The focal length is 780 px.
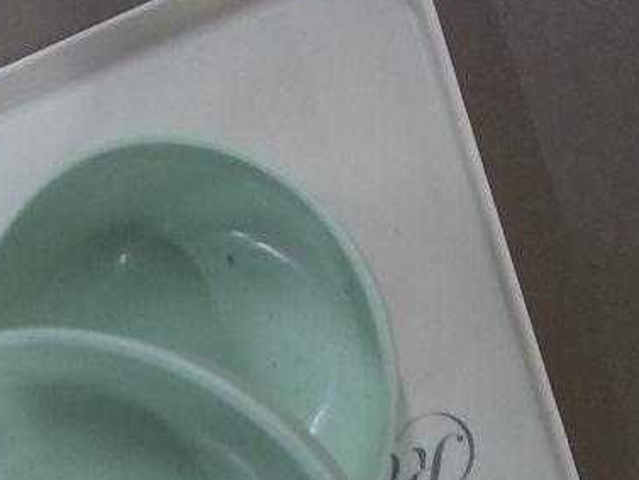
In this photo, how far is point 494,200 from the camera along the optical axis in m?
0.245

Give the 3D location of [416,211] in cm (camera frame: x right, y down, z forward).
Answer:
(3.1, -0.9, 25.2)

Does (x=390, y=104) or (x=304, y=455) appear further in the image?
(x=390, y=104)

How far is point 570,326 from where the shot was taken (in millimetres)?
238

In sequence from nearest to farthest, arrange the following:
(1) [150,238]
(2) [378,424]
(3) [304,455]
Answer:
(3) [304,455] < (2) [378,424] < (1) [150,238]

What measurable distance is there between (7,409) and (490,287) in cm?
14.2

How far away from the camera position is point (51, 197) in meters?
0.225

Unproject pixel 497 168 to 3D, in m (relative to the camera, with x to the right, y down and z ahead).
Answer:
(0.056, -0.022, 0.244)

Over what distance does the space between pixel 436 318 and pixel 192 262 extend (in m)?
0.083

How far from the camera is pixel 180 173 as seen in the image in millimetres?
235

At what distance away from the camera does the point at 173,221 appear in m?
0.256

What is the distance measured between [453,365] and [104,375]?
11.2cm

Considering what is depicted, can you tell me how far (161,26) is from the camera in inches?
10.89

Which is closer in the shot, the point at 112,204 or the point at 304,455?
the point at 304,455

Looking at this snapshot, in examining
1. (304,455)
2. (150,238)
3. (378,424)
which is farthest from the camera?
(150,238)

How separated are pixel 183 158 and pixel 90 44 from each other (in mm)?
85

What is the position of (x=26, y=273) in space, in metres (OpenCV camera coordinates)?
(-0.089, 0.010, 0.239)

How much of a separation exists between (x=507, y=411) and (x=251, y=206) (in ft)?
0.336

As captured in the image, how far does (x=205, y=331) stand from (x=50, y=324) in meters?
0.049

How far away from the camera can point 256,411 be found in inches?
7.50

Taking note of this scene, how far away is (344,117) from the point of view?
25.9cm

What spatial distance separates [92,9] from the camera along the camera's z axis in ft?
0.954

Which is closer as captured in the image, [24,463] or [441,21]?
[24,463]
